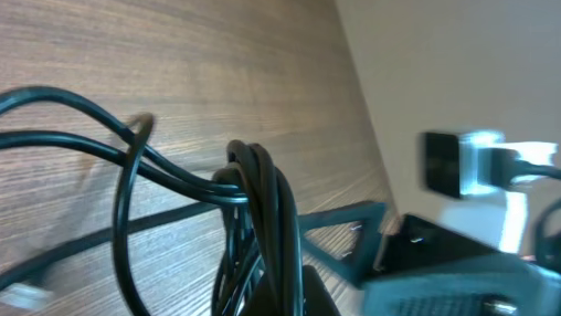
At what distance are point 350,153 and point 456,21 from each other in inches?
14.81

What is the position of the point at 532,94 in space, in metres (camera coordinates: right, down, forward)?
(0.518, -0.130, 0.706)

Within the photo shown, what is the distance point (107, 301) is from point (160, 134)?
149mm

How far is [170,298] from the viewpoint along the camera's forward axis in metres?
0.309

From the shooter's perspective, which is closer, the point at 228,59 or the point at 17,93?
the point at 17,93

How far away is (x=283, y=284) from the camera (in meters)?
0.075

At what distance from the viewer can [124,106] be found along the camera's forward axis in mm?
317

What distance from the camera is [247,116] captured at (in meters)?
0.463

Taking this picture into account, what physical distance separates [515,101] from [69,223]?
2.658ft

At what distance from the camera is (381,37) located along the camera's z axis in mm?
841

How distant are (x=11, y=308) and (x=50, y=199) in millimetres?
69

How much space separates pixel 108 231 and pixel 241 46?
30.7 centimetres

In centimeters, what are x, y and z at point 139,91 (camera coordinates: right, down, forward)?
(-12.9, -6.2, 33.4)

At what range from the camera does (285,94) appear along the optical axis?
1.828 feet

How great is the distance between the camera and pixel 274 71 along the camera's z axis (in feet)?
1.802

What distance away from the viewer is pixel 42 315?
232 mm

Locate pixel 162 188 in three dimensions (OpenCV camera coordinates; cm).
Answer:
(-10.6, 2.7, 32.9)

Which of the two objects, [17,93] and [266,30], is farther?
[266,30]

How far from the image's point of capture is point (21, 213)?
0.236 meters

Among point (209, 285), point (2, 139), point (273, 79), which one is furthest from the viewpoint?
point (273, 79)

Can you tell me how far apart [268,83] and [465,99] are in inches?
19.37

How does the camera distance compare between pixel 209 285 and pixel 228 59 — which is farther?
pixel 228 59

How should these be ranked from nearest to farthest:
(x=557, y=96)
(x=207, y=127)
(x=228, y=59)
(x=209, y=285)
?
(x=209, y=285) → (x=207, y=127) → (x=228, y=59) → (x=557, y=96)
